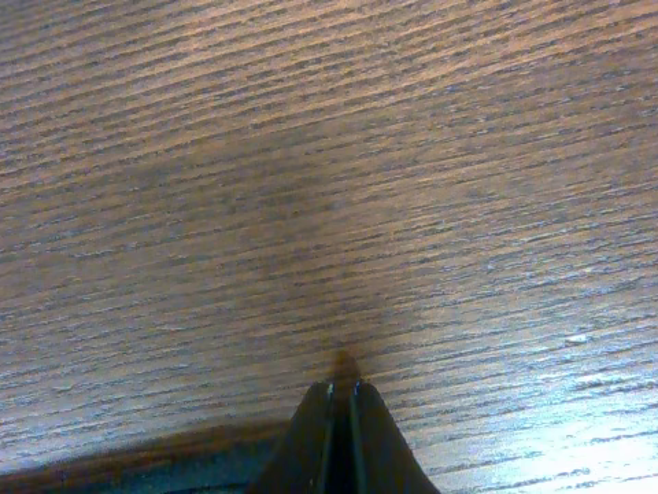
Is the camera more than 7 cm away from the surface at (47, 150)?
yes
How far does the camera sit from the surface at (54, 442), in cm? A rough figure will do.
~11 cm
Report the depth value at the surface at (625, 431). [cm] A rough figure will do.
~9 cm
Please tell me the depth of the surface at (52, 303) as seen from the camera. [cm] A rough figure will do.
~10 cm
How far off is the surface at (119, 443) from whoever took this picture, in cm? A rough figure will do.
~10 cm
